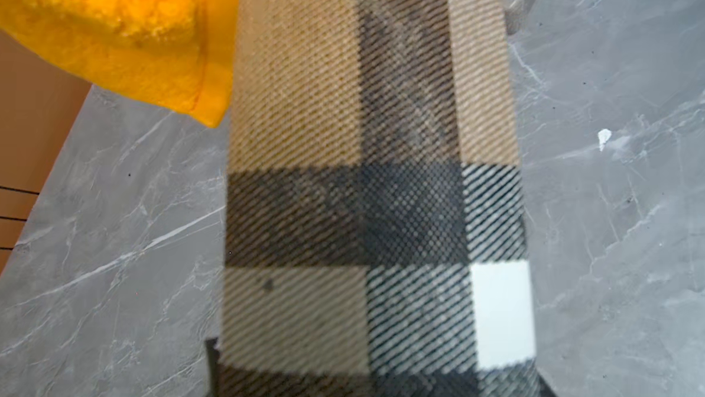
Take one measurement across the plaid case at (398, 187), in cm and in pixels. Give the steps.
Actual size ≈ 5.4 cm
Opposite edges: (225, 190), (520, 185)
Size in pixels = sqrt((520 - 225)^2 + (190 - 185)^2) = 295 px
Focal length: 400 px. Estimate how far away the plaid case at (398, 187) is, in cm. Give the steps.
Depth = focal length * actual size / size in pixels = 400 * 5.4 / 295 = 7.3 cm
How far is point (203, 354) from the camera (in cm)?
34.0
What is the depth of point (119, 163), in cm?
45.4
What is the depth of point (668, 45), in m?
0.252
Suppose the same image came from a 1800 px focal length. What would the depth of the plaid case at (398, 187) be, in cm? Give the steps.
Depth = focal length * actual size / size in pixels = 1800 * 5.4 / 295 = 32.9 cm
